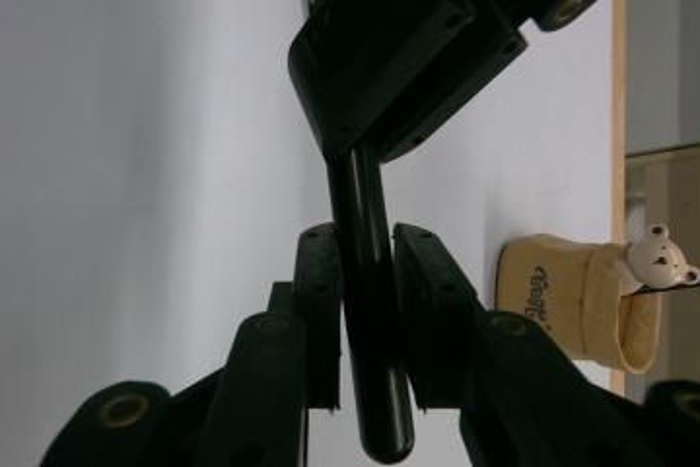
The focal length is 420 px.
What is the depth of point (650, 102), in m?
1.255
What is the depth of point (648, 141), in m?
1.264
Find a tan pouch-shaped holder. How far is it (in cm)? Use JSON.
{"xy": [559, 279], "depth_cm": 25.8}
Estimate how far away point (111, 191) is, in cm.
15.4
